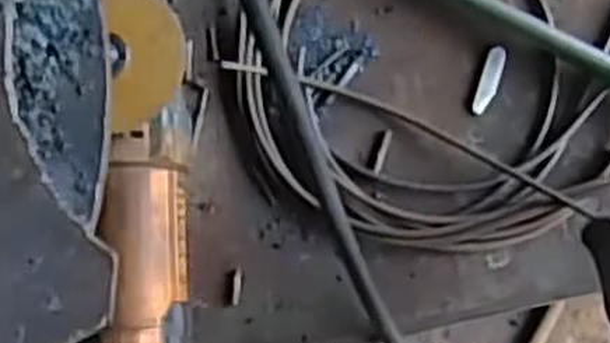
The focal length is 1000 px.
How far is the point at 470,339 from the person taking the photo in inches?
44.61

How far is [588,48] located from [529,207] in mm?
114

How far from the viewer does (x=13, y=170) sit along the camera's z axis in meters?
0.388

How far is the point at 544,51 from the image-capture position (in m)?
0.671

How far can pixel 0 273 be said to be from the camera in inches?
15.01

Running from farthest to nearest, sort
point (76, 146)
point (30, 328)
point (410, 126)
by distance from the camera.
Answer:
1. point (410, 126)
2. point (76, 146)
3. point (30, 328)

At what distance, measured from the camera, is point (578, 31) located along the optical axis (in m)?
0.671

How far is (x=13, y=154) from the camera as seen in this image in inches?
15.29

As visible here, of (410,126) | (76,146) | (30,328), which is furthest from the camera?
(410,126)

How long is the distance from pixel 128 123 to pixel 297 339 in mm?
181

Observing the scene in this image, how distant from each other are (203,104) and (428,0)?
174mm

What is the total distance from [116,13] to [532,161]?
0.284 meters

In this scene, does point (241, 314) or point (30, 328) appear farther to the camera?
point (241, 314)

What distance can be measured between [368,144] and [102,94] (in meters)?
0.299

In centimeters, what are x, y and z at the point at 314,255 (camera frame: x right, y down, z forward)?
(0.7, 5.8, 69.4)

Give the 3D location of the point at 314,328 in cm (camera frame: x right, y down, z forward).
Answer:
(0.7, 10.6, 68.1)

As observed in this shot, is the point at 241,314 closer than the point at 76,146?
No

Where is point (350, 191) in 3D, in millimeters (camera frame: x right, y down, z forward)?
(31, 13, 682)

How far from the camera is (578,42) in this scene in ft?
2.135

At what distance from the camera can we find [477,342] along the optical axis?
44.77 inches

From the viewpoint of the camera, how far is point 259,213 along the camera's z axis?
27.74 inches

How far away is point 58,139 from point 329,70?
32.0 cm
